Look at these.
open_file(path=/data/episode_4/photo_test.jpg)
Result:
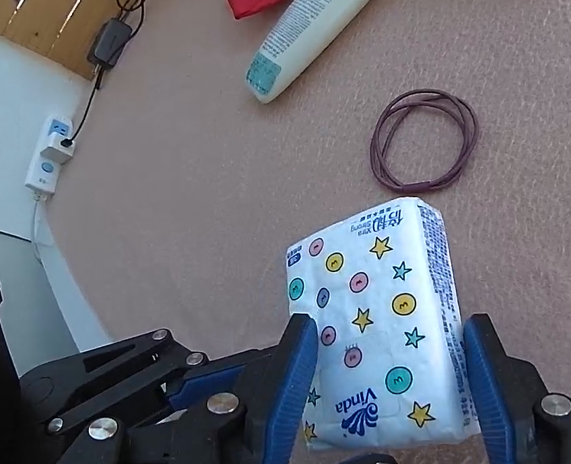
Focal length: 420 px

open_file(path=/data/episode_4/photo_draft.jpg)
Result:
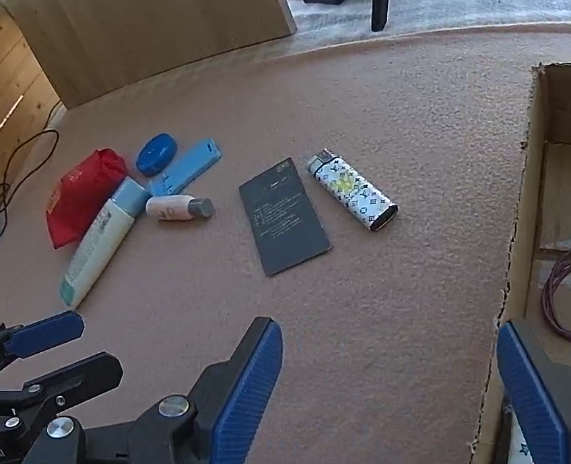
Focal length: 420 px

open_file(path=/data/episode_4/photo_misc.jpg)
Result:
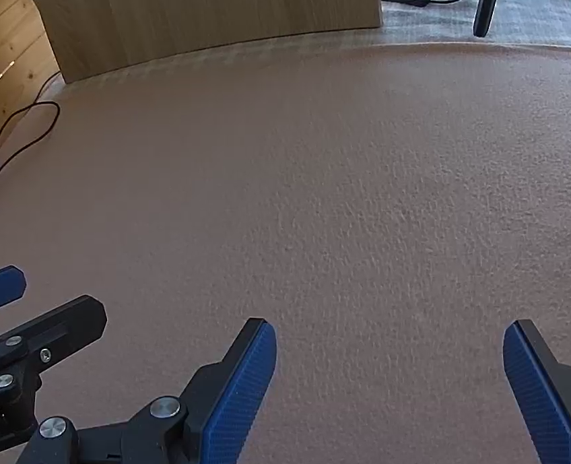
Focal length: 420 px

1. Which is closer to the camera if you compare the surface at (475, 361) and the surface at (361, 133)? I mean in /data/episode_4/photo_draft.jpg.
the surface at (475, 361)
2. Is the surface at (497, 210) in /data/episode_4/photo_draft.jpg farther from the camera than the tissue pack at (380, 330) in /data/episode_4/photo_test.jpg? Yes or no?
yes
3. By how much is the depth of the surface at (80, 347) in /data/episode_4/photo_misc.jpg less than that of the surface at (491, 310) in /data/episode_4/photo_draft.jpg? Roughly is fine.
4 centimeters
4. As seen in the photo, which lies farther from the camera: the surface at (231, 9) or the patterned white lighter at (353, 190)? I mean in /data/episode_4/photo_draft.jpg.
the surface at (231, 9)
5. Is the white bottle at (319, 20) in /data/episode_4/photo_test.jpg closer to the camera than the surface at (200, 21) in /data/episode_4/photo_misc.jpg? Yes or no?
yes
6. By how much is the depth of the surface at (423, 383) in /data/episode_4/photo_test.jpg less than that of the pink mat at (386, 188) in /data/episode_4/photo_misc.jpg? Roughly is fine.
19 centimeters
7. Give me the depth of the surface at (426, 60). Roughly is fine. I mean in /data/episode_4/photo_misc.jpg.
36 centimeters
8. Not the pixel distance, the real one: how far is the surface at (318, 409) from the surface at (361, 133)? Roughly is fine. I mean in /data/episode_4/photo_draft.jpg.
20 centimeters
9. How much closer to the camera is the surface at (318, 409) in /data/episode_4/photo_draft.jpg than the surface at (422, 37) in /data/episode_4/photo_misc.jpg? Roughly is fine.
17 centimeters
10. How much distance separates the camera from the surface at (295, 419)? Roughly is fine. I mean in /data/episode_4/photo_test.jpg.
9 centimeters
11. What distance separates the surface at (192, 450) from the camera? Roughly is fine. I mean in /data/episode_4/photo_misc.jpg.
7 centimeters
